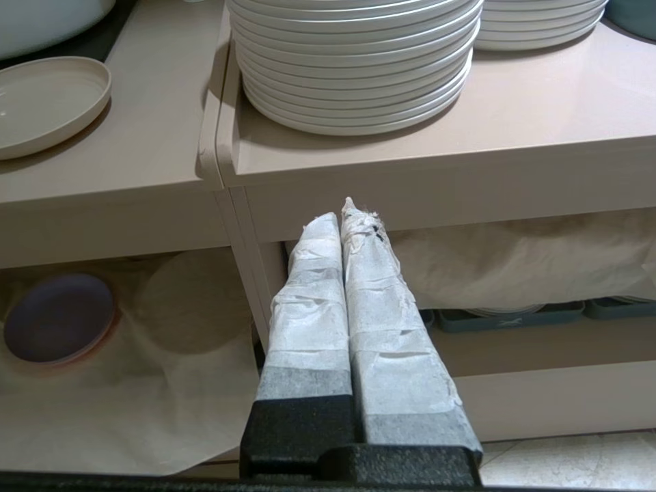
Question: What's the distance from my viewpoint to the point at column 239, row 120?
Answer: Along the camera's viewing axis, the point at column 239, row 120 is 17.4 in out.

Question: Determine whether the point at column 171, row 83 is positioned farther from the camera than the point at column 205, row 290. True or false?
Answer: false

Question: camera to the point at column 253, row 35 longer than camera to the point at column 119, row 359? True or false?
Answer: false

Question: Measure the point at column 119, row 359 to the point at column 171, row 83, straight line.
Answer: Going straight from the point at column 119, row 359 to the point at column 171, row 83 covers 19.8 in.

